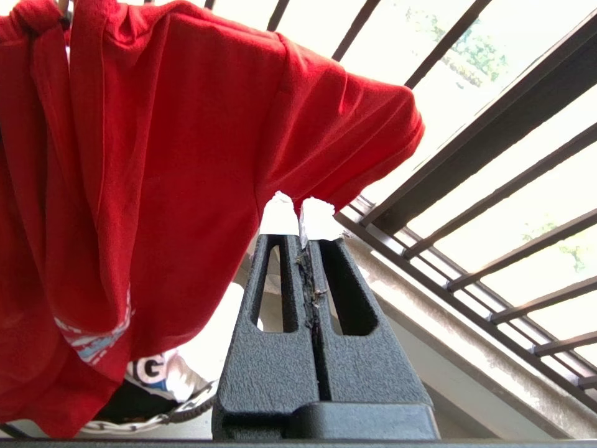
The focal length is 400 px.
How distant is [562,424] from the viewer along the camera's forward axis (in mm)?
963

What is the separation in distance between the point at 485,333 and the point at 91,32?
1010mm

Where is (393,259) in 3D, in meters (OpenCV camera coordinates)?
(0.215, 0.081, 0.949)

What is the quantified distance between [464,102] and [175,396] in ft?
2.279

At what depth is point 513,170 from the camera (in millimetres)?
776

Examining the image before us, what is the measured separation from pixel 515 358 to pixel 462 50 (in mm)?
699

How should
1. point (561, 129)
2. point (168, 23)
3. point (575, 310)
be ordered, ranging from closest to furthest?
point (168, 23) → point (561, 129) → point (575, 310)

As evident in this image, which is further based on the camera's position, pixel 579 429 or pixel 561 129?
pixel 579 429

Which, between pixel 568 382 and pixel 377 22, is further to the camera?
pixel 568 382

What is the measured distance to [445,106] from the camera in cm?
76.7

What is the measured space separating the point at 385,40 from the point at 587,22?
0.274 meters

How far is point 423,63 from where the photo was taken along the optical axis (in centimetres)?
68.0

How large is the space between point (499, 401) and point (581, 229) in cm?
49.9

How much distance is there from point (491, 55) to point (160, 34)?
671 millimetres

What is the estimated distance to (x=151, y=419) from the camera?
0.559m

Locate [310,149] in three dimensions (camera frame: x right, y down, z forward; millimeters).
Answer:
(6, -41, 222)

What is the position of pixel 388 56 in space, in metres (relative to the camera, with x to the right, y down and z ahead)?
(0.156, -0.293, 0.719)

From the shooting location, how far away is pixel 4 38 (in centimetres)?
14.7

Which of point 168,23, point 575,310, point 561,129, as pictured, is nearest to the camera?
point 168,23

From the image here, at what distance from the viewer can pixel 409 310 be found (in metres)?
0.924

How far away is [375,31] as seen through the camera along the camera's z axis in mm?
698

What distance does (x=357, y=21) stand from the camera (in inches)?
26.27

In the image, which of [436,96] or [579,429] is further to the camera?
[579,429]
